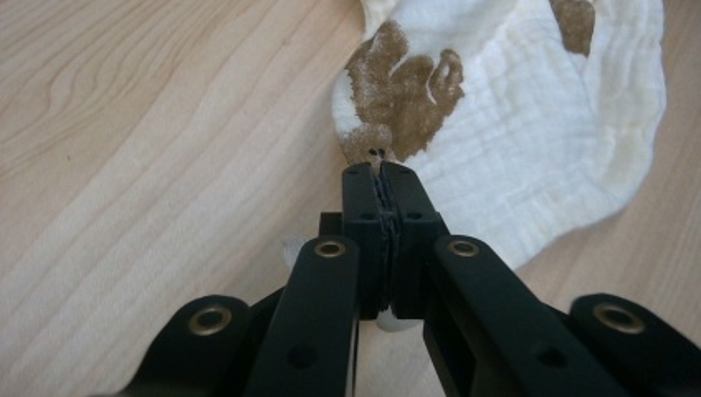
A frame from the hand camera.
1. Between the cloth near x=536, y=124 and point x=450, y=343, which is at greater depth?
The cloth near x=536, y=124
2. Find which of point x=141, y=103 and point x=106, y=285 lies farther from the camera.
Point x=141, y=103
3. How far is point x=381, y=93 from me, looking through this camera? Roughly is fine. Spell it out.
Five inches
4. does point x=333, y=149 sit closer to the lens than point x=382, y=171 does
No
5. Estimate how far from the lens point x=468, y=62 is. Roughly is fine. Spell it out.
Six inches
